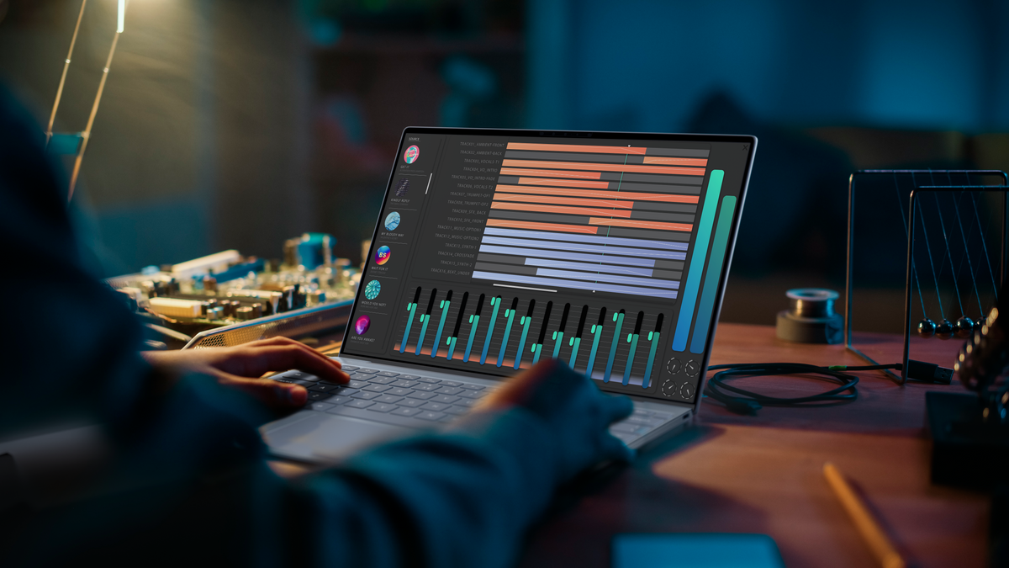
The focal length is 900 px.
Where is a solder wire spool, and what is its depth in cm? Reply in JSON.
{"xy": [810, 317], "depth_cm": 79.5}
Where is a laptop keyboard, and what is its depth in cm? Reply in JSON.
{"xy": [420, 398], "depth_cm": 60.8}
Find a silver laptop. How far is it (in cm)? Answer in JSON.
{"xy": [533, 281], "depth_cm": 66.3}
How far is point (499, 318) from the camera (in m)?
0.661
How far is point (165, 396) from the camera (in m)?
0.461
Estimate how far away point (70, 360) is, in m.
0.416
